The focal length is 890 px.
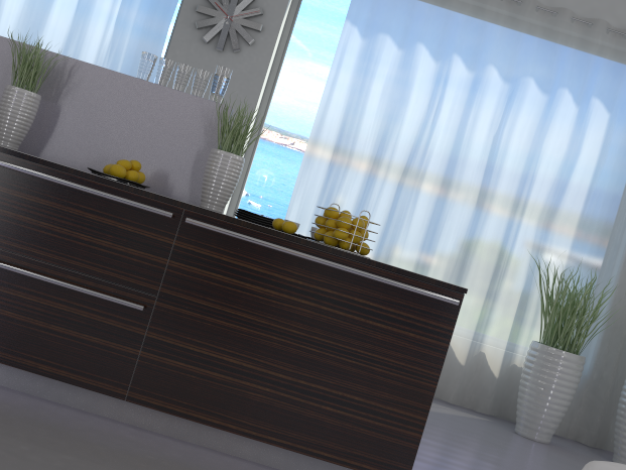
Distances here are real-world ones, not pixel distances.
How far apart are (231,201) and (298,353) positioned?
3.70 metres

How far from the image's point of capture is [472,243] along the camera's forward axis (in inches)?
267

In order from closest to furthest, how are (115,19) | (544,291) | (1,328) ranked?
(1,328), (544,291), (115,19)

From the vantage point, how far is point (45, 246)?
3.30m

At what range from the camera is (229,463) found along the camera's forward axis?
3.24 meters

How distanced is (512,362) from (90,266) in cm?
427

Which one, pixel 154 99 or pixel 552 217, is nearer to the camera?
pixel 154 99

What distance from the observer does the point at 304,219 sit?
6726 millimetres

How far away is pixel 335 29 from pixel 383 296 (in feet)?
13.4

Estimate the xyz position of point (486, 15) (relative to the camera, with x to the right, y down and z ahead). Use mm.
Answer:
(1311, -1658, 6727)

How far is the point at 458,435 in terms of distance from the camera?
5.42m

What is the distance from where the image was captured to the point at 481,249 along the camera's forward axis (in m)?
6.78

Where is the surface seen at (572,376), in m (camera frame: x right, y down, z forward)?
(1.77, 0.97, 6.11)

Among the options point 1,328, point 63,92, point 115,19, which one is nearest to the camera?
point 1,328

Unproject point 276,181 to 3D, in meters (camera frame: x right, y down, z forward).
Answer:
(-0.28, -0.42, 6.93)

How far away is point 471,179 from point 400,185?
0.54m

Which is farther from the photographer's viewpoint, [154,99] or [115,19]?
[115,19]

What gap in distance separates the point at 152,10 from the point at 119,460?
4.55 meters

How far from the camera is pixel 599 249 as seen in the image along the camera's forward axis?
6.77m

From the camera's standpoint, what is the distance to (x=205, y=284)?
331cm

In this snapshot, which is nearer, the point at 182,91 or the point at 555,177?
the point at 182,91

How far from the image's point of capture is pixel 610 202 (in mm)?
6787

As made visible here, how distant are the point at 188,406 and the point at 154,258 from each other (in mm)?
559
